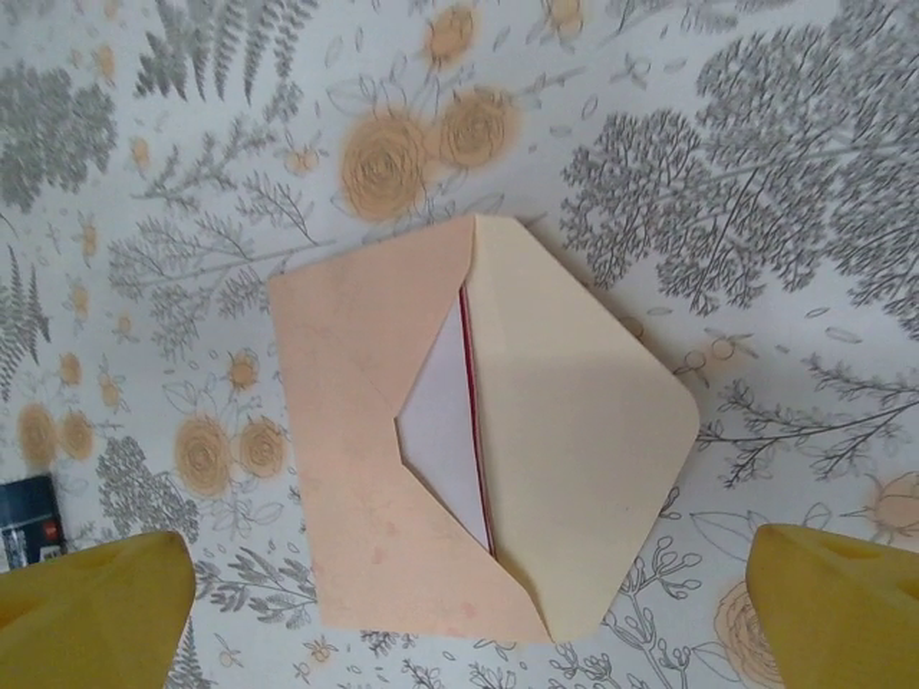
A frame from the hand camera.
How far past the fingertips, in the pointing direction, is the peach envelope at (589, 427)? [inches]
3.8 inches
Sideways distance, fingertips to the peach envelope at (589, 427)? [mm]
right 44 millimetres
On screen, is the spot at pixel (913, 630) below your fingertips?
yes
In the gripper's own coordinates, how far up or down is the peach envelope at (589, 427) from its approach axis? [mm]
down 39 millimetres
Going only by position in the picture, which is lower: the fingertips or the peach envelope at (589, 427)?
the fingertips
